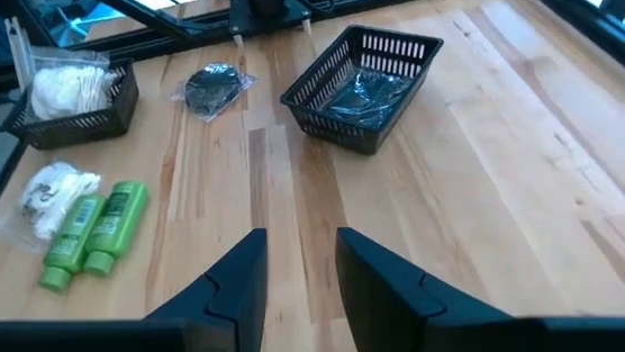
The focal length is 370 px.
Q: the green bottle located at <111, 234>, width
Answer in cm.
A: 3.7
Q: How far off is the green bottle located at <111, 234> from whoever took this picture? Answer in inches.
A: 13.4
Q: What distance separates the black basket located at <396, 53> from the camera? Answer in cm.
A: 41.9
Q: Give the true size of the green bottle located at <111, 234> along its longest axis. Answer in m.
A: 0.097
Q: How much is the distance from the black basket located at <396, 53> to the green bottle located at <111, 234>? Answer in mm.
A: 362
